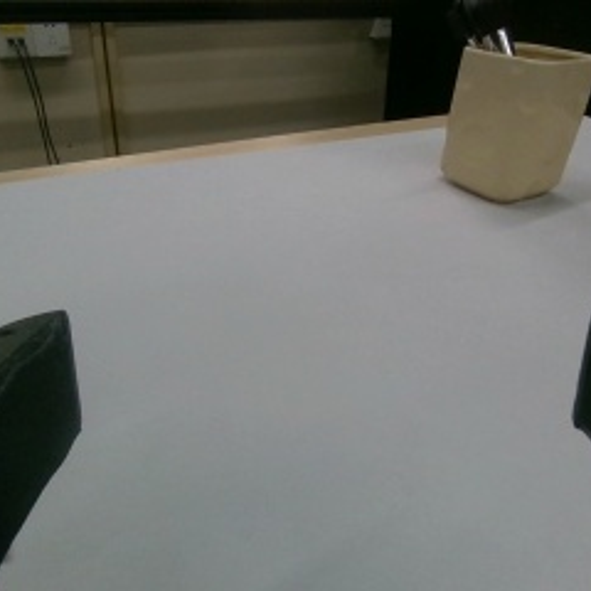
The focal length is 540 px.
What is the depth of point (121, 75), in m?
1.452
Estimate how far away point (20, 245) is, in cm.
34.6
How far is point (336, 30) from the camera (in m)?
1.690
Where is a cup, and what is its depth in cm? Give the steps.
Pixel: (518, 116)
Edge pixels: (451, 105), (572, 135)
Span in the image = √((572 − 451)² + (135 − 105)²) = 125 px
Actual span ≈ 9.6 cm
Depth = focal length × actual span ÷ span in the image = 540 × 9.6 ÷ 125 = 41.5 cm
